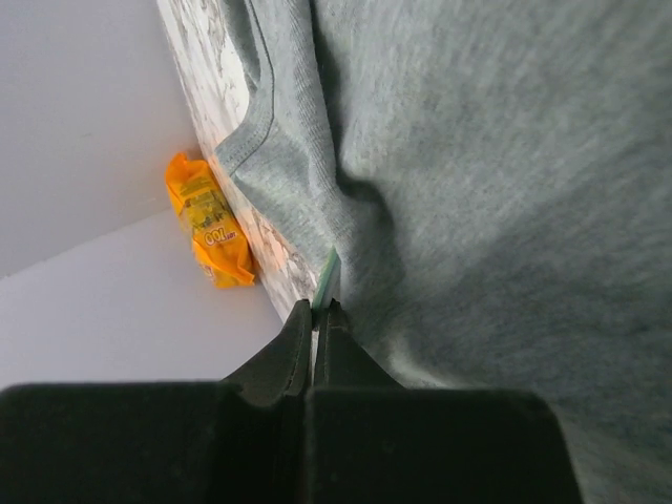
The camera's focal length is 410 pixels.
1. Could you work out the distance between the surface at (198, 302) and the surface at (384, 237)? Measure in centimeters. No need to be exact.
58 cm
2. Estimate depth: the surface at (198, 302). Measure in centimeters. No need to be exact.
65 cm
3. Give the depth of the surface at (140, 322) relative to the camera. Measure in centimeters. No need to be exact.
63 cm
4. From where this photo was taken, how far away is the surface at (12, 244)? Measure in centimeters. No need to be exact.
58 cm
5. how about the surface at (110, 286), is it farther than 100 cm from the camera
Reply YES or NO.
NO
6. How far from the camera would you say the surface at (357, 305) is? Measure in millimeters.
139 mm
